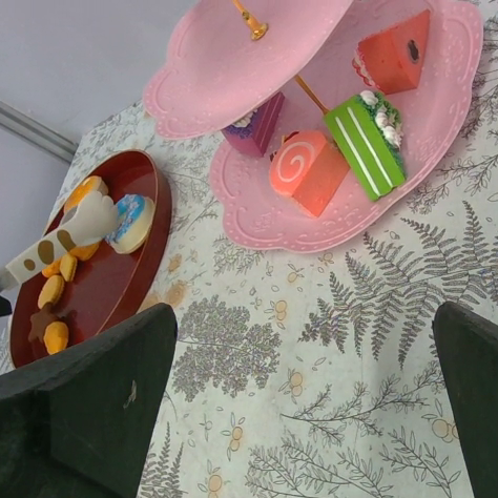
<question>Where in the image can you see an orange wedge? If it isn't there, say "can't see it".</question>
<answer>(393, 50)</answer>
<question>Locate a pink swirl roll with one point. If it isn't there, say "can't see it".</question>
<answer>(309, 168)</answer>
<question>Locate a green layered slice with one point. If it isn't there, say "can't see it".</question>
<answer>(369, 142)</answer>
